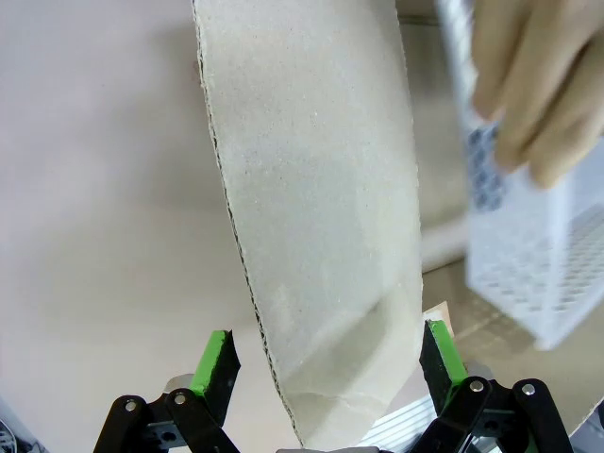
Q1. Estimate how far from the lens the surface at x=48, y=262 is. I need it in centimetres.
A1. 22.4 centimeters

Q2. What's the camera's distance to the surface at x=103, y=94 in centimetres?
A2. 20.5 centimeters

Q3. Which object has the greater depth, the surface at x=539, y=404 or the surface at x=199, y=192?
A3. The surface at x=199, y=192

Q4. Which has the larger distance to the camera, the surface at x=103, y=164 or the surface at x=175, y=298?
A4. The surface at x=175, y=298

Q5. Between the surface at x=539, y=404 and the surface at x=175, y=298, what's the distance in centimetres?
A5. 26.0 centimeters

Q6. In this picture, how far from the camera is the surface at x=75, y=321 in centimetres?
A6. 24.4 centimeters

